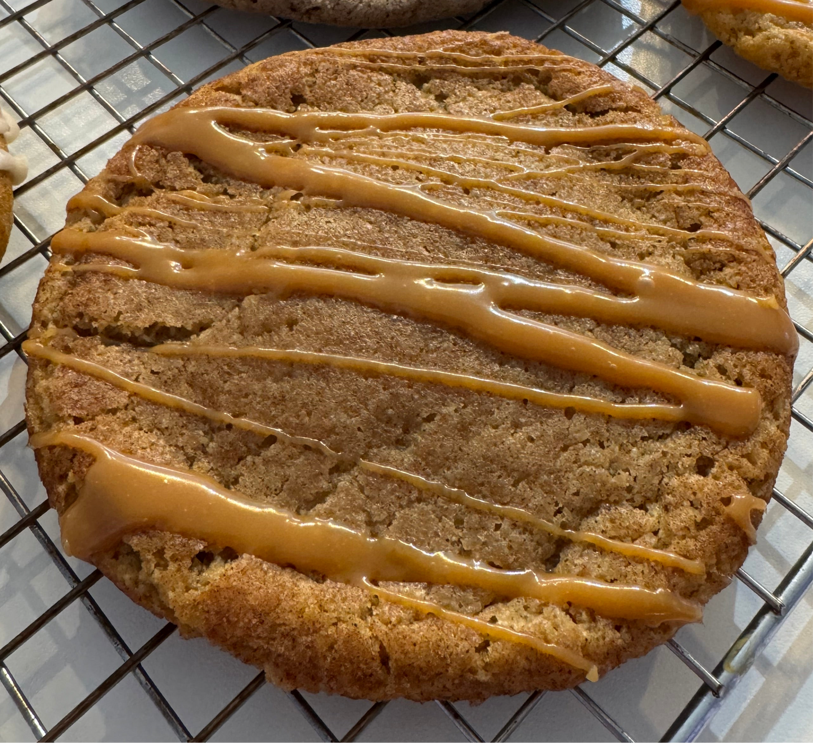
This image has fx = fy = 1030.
<question>Could you check if the large round cookie near [411, 368] is closer to the camera than 70 millimetres? Write 1 for yes and 0 for no.</question>
<answer>0</answer>
<question>Could you check if the surface at [143, 381] is closer to the camera than 80 millimetres? Write 1 for yes and 0 for no.</question>
<answer>0</answer>
<question>Could you check if the surface at [309, 178] is closer to the camera than 90 millimetres? Write 1 for yes and 0 for no.</question>
<answer>0</answer>
<question>Could you check if the surface at [16, 502] is closer to the camera than 200 millimetres? Write 1 for yes and 0 for no.</question>
<answer>1</answer>
<question>Could you check if the surface at [82, 527] is closer to the camera than 60 millimetres? Write 1 for yes and 0 for no.</question>
<answer>0</answer>
